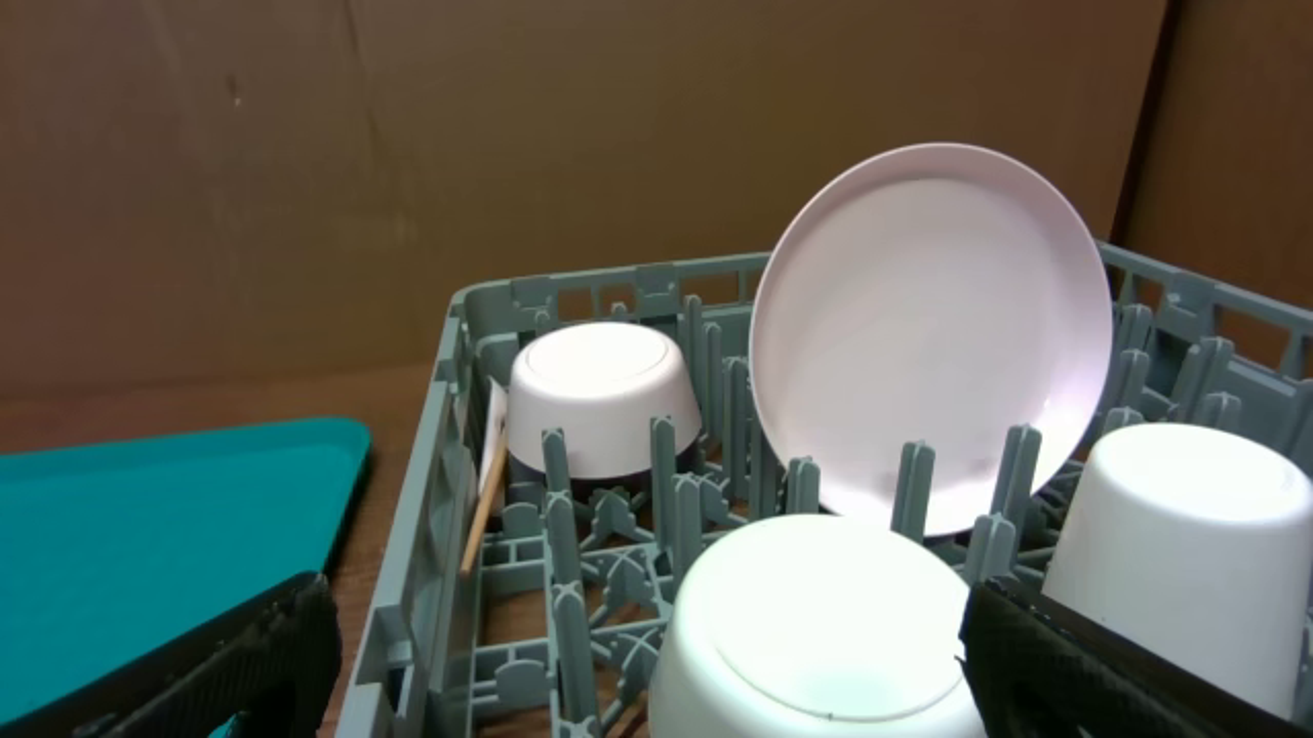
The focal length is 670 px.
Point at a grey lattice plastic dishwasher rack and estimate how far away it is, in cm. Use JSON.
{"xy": [440, 683], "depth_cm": 23.0}
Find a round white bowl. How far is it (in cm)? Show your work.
Pixel: (600, 376)
Edges: (509, 400), (694, 400)
Size in the image = 694 - 509 = 185 px
Actual size ~ 10.2 cm
Depth = focal length * actual size / size in the image = 670 * 10.2 / 185 = 36.9 cm
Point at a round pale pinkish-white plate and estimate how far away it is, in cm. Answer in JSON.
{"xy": [932, 339], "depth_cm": 32.7}
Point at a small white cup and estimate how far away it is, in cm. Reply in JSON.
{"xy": [1182, 556], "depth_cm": 20.2}
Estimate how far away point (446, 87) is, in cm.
51.9
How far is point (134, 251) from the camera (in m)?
0.554
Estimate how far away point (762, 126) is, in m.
0.552
